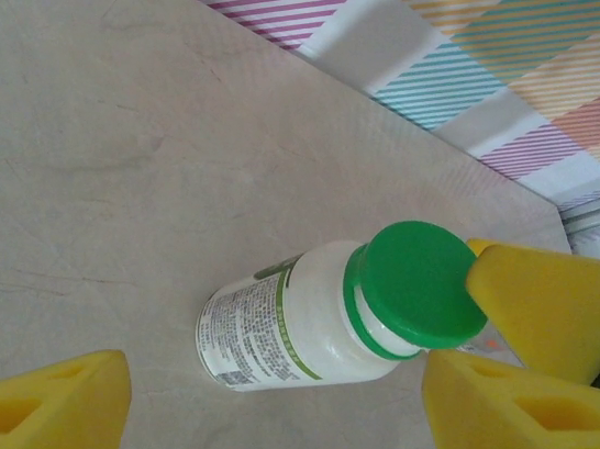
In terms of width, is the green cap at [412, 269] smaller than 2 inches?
yes
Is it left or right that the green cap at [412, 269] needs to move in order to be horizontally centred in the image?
left
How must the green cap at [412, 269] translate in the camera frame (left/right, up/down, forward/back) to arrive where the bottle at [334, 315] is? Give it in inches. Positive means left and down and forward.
0.9, 0.6, 0.3
